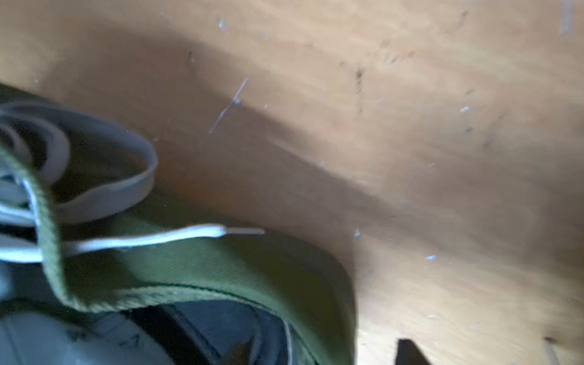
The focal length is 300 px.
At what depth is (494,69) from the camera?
7.25 inches

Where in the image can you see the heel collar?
[315, 292]

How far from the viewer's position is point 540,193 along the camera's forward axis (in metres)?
0.171

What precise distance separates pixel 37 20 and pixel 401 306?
1.051 ft

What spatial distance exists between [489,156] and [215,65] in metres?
0.188

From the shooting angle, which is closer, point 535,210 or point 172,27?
point 535,210

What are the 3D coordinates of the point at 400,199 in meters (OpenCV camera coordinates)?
(0.068, 0.010, 0.184)

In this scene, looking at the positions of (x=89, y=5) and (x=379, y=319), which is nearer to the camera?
(x=379, y=319)

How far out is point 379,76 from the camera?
0.642 feet

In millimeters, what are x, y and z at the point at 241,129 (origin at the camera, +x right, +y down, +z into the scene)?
(-33, -33, 206)

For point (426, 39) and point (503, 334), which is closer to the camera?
point (503, 334)

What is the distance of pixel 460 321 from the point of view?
17.0 cm

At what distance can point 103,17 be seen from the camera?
233 millimetres

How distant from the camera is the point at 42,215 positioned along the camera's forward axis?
10.3 centimetres

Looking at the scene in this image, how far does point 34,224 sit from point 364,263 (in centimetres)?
15.5

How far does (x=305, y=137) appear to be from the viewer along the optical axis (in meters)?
0.198

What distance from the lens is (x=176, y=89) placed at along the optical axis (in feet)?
0.711
